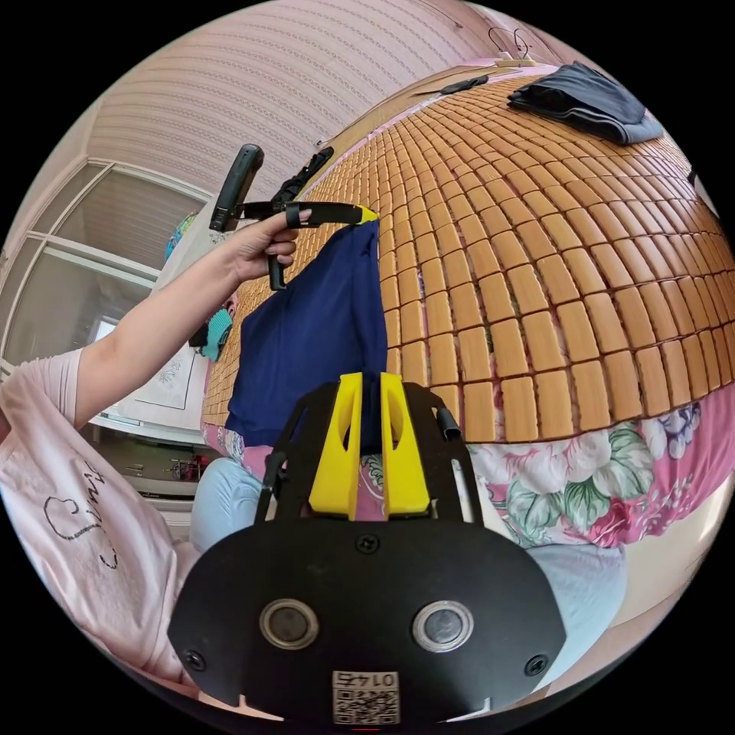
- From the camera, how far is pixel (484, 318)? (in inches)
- Approximately 5.1 in
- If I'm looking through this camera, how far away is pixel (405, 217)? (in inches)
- Approximately 7.9 in
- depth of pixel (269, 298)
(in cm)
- Approximately 40.9 cm
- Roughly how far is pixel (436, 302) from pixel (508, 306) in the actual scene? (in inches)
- Approximately 2.2 in
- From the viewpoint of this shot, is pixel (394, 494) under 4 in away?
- Yes
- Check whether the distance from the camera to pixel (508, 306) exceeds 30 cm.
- No
